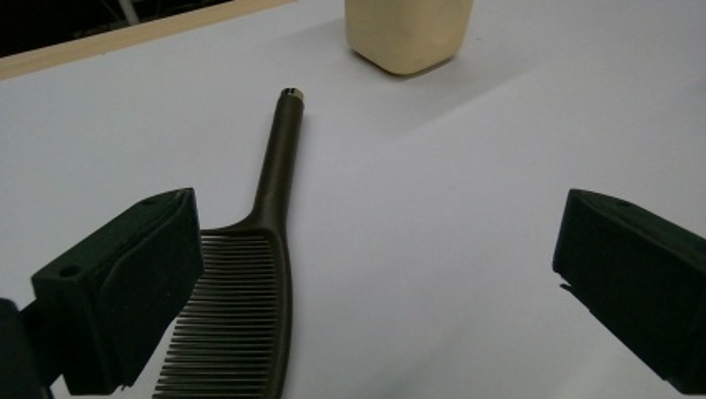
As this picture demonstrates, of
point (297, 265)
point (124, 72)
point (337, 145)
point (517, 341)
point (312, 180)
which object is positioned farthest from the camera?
point (124, 72)

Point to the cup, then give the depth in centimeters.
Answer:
[408,32], 26.1 centimeters

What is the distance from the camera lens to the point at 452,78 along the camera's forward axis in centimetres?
29.3

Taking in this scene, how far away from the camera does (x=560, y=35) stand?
1.132 ft

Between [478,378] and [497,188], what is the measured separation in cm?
11.0

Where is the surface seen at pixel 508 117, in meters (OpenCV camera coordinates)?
(0.112, -0.060, 0.261)

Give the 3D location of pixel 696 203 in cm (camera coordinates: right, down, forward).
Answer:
(19.9, 0.2, 20.8)

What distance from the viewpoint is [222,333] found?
0.500 feet

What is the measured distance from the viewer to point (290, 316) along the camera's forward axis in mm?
159

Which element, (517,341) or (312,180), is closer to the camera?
(517,341)

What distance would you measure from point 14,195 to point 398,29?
0.266m

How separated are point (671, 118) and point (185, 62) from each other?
38.5 centimetres

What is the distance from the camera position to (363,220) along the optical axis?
199 millimetres

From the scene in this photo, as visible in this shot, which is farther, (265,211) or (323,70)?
(323,70)

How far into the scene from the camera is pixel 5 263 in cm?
18.1

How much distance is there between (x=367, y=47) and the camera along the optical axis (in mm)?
295

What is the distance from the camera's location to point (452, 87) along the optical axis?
0.286 m

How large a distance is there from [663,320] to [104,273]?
9.8 centimetres
